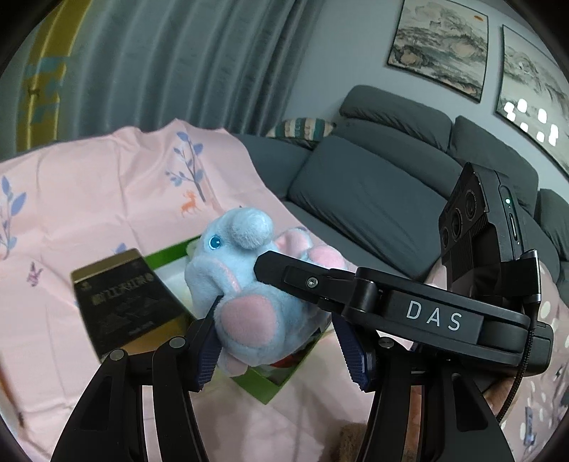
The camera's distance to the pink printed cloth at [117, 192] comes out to 432 millimetres.
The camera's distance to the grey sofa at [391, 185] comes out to 748 millimetres.
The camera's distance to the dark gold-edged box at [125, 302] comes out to 198 millimetres.
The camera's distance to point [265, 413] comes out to 217 millimetres.
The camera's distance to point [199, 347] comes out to 71 millimetres.
